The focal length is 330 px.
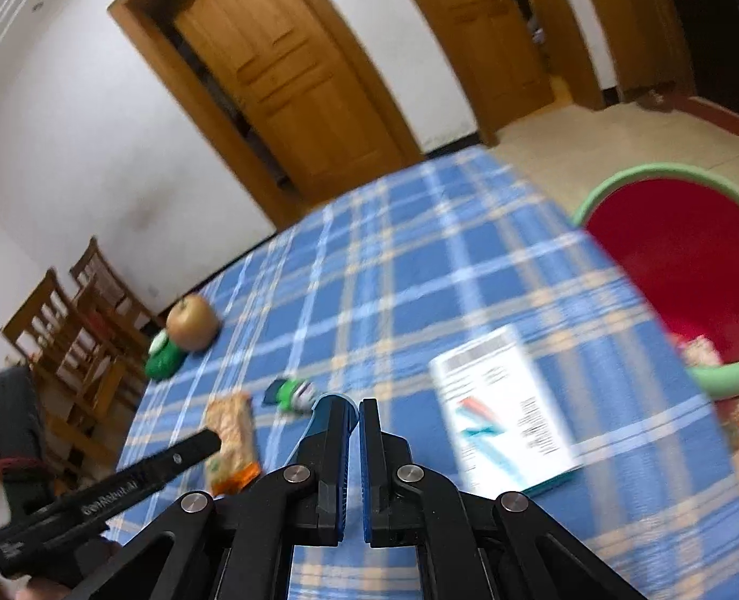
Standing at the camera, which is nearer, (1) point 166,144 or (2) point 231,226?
(1) point 166,144

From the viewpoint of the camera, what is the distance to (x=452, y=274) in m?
0.253

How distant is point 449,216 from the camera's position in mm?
313

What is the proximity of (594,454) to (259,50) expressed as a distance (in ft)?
7.390

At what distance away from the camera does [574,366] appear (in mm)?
152

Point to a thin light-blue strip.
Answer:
(343, 396)

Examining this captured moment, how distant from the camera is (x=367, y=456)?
0.277 ft

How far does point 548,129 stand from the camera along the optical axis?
5.191ft

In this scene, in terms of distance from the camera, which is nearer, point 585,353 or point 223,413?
point 585,353

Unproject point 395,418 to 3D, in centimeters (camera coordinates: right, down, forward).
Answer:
(1.6, 7.0, 18.7)

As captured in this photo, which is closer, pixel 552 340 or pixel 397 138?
pixel 552 340

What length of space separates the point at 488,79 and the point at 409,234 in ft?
6.694

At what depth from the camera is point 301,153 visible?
202.8 cm

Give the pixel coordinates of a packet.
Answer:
(702,350)

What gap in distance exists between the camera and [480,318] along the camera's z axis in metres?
0.210

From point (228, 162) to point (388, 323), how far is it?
1.800 m

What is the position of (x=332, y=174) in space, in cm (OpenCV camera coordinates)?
(-23.8, -84.1, 209.6)

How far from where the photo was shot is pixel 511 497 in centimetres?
6.5

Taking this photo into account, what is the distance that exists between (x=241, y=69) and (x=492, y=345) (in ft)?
7.373
